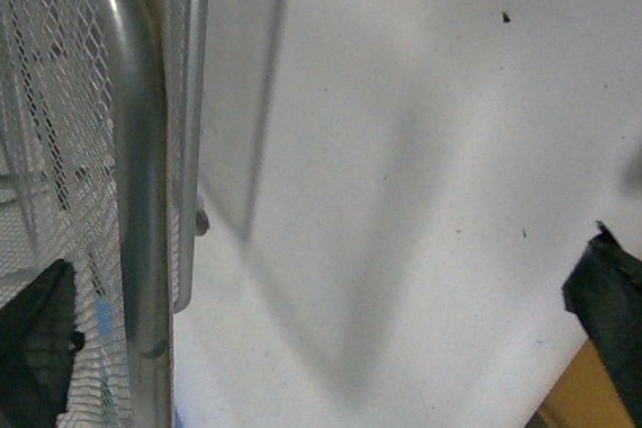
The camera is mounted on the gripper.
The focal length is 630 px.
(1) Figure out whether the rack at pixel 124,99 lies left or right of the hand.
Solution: Left
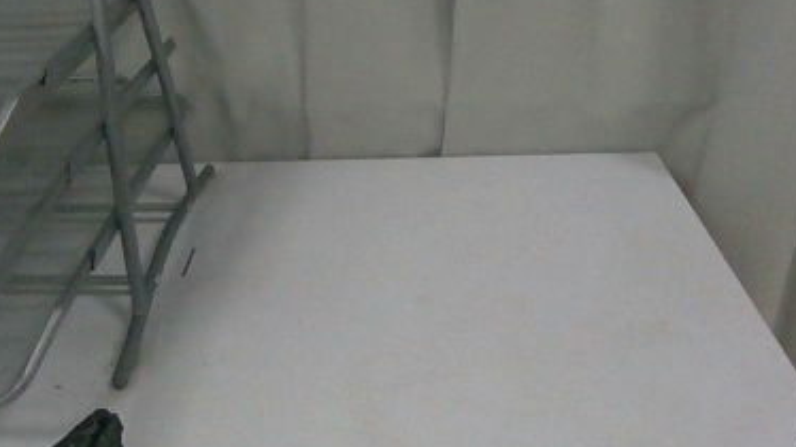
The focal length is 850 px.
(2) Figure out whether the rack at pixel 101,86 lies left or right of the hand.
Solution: Left
